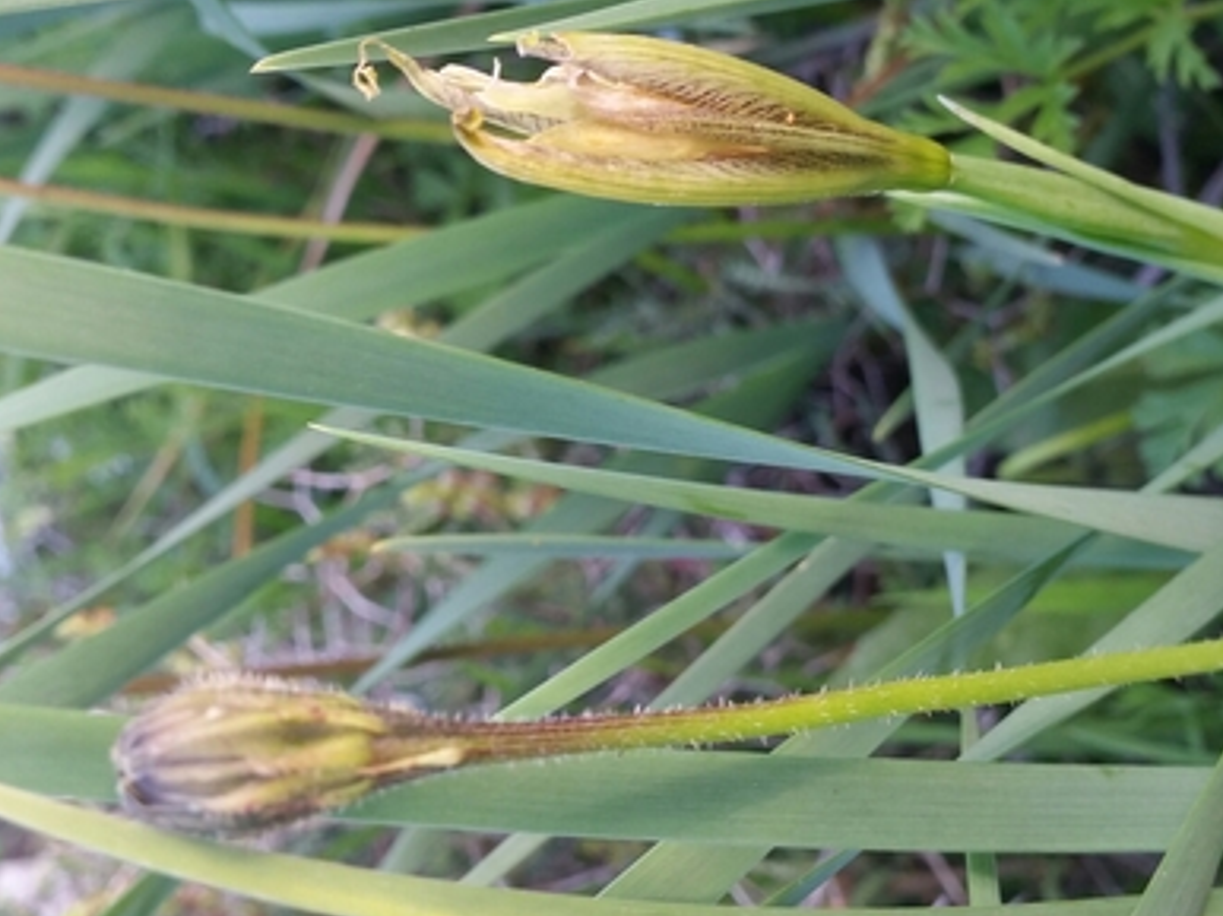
What's the span of the yellow-green seed capsule at (666, 128) along its longest direction, in inches? Leave out the unit. 2.0
Set the gripper width for the yellow-green seed capsule at (666, 128): how wide is it, in inches? Leave out the unit. 0.5
What's the z-distance of the yellow-green seed capsule at (666, 128) from the camera, in inches? Leave out the unit. 5.9
What's the distance from my viewpoint to the green plant stalk at (391, 746), in inches? Leave out the unit. 5.7
